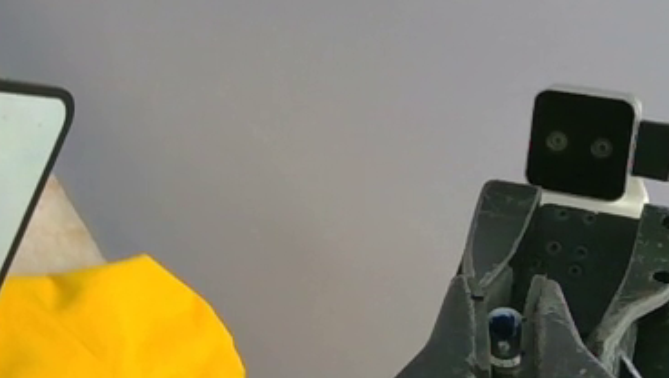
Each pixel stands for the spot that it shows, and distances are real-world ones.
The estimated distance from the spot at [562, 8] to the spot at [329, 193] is 0.31 metres.
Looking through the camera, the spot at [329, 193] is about 0.84 metres away.
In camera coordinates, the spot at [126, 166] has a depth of 0.89 metres.
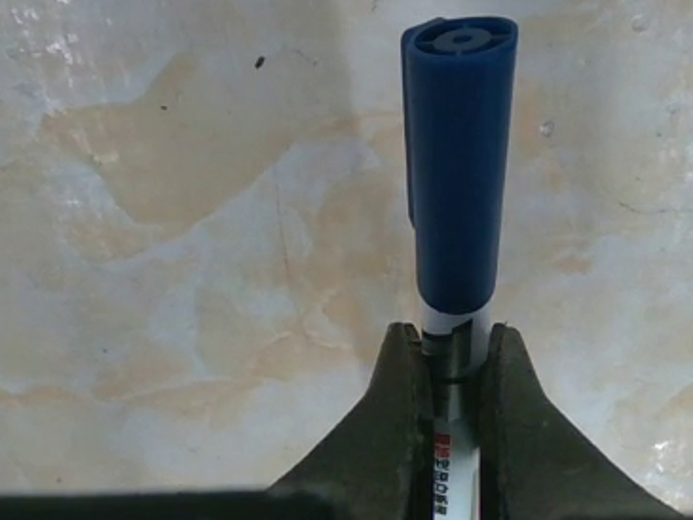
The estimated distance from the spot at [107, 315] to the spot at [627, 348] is 0.11 metres.
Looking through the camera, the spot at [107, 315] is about 0.17 metres away.
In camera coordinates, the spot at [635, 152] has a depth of 0.15 metres.
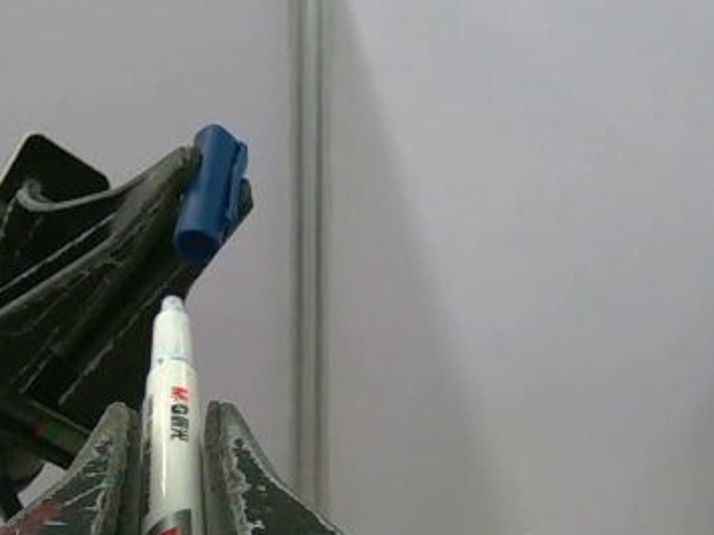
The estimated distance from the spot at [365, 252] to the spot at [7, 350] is 0.73 metres.
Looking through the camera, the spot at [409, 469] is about 0.92 metres away.
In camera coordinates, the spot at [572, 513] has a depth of 0.81 metres.
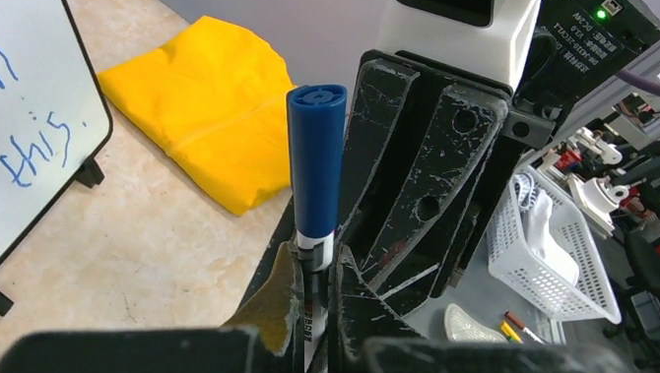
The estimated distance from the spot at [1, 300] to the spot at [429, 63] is 0.36 metres.
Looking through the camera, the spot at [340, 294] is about 0.10 metres away.
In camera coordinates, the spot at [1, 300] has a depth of 0.32 metres.
